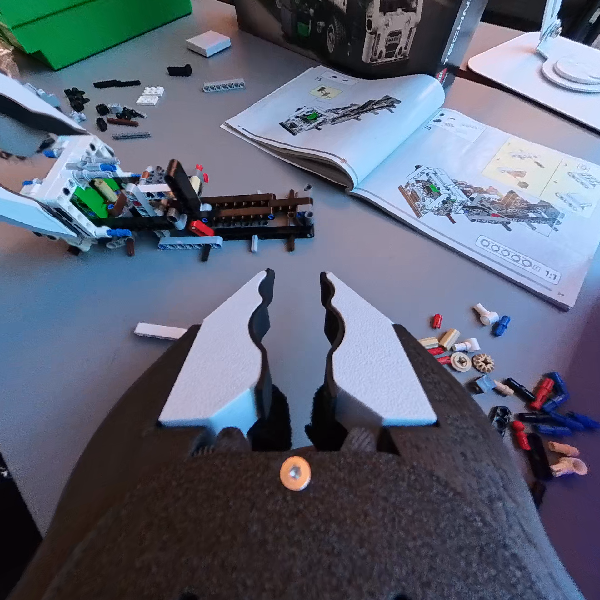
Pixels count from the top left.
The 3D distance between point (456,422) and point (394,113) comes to 29.7 centimetres.
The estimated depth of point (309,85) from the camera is 33.1 centimetres.
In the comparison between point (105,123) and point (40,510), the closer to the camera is point (40,510).
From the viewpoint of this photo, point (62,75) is 37.0 centimetres away.
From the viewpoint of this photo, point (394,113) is 25.4 centimetres away.
